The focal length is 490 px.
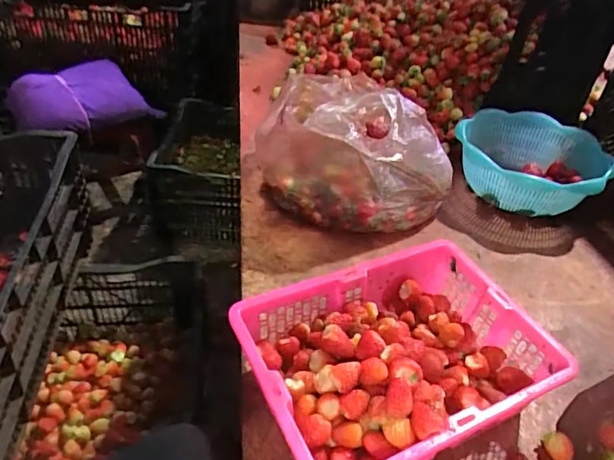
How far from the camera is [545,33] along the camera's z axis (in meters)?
1.013

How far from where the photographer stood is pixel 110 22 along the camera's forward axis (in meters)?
1.217

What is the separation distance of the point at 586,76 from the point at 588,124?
140mm

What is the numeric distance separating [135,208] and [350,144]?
834 mm

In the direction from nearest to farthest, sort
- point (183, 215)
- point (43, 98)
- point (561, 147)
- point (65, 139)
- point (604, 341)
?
point (604, 341), point (65, 139), point (561, 147), point (43, 98), point (183, 215)

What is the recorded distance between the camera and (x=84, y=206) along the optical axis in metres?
0.842

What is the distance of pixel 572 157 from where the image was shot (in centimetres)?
90.4

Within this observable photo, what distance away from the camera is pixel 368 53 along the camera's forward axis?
4.086 ft

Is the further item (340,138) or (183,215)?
(183,215)

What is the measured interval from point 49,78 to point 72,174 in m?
0.436

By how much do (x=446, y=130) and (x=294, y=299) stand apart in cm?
69.2

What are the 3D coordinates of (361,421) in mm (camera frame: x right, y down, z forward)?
(47, 165, 426)

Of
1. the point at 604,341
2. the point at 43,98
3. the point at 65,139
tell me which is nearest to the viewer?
the point at 604,341

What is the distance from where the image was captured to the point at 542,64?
3.428ft

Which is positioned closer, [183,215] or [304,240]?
[304,240]

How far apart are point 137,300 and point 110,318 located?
7.3 cm

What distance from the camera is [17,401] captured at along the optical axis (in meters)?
0.601

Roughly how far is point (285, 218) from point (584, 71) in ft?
2.609

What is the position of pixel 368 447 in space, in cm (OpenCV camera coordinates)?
(5.2, 18.4, 41.6)

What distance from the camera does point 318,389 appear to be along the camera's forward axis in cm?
44.7

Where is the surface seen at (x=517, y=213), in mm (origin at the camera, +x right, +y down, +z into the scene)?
(349, -28, 808)

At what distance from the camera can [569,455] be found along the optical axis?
0.472 meters

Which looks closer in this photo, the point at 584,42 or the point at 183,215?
the point at 584,42
